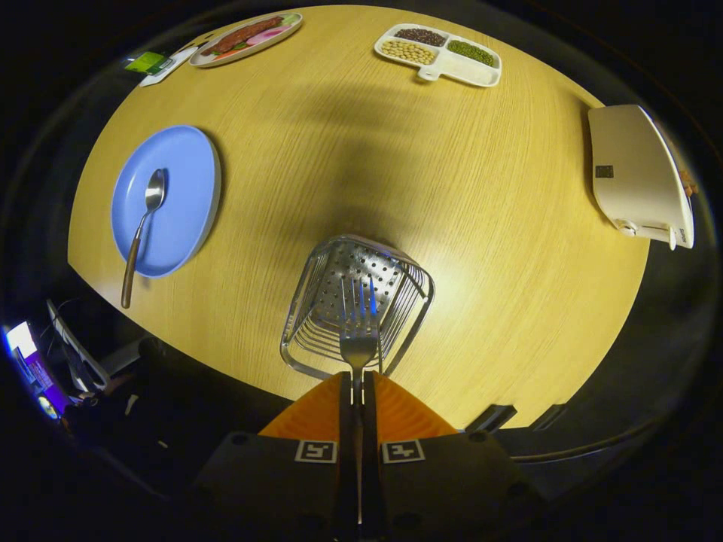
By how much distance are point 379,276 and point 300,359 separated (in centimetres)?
14.4

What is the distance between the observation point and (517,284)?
225mm

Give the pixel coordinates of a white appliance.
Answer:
(636, 178)

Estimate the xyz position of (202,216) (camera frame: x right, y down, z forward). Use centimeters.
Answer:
(-17.4, -7.1, 22.5)

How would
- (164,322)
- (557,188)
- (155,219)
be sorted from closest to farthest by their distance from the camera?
(557,188)
(155,219)
(164,322)

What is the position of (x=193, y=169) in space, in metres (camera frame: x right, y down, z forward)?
(-0.196, -0.139, 0.216)

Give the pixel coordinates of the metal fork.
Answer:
(358,331)

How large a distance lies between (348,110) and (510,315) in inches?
11.91

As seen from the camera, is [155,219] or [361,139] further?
[155,219]

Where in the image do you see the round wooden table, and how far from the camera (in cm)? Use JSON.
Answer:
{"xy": [474, 226], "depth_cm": 21.7}

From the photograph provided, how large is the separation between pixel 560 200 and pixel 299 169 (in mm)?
287

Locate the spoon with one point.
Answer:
(143, 226)

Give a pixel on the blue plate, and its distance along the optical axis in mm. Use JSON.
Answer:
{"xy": [188, 203], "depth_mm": 226}

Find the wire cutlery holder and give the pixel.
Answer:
(324,335)

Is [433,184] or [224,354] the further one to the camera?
[224,354]

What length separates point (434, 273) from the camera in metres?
0.230

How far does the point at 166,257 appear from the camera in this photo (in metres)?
0.240

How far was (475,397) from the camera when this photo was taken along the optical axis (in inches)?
10.22

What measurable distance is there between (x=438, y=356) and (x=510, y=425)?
250 millimetres

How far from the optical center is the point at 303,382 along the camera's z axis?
26.8cm

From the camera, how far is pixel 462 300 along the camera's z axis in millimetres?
233

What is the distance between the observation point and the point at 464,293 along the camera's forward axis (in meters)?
0.232

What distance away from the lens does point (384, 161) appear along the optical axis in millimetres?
212
